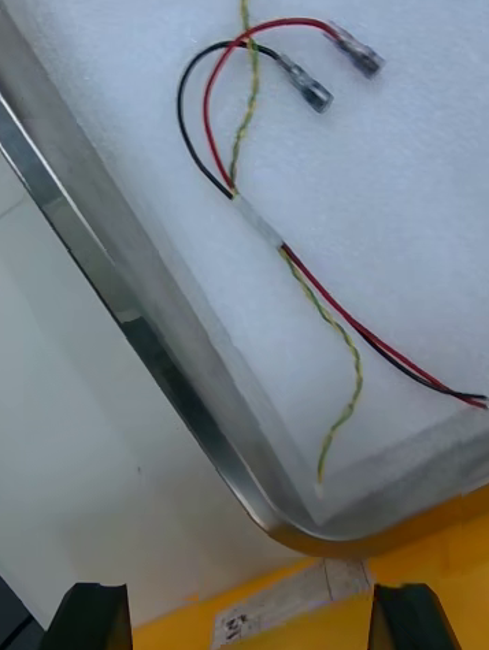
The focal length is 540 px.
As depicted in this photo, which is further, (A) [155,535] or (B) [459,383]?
(A) [155,535]

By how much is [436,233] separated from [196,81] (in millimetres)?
100

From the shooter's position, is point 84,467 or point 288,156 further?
point 84,467

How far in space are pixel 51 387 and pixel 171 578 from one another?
108mm

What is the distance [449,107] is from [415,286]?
0.204 ft

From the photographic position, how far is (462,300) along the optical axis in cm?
19.8

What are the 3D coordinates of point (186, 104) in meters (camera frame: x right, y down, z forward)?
(-0.020, -0.078, 0.194)

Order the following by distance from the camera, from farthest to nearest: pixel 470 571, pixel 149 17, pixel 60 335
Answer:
pixel 60 335 > pixel 149 17 > pixel 470 571

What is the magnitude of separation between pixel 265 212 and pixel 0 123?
94 millimetres

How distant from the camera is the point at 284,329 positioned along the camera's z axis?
0.21 metres

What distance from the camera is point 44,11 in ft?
0.63

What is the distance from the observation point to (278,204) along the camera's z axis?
0.20 metres

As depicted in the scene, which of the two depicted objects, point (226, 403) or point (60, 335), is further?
point (60, 335)

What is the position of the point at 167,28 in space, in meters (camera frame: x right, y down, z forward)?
(-0.026, -0.103, 0.188)

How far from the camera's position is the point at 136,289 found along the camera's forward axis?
0.19 metres

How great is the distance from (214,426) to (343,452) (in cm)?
5.8

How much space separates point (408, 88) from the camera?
0.598 ft

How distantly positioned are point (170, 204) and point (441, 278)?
0.10m

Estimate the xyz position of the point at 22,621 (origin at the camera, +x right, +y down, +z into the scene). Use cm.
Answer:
(-11.5, 15.4, 27.6)

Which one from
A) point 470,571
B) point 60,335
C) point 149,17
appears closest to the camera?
point 470,571

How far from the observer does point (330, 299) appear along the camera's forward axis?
0.20 meters

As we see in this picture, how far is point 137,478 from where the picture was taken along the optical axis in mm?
243

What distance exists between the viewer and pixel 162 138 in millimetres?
198
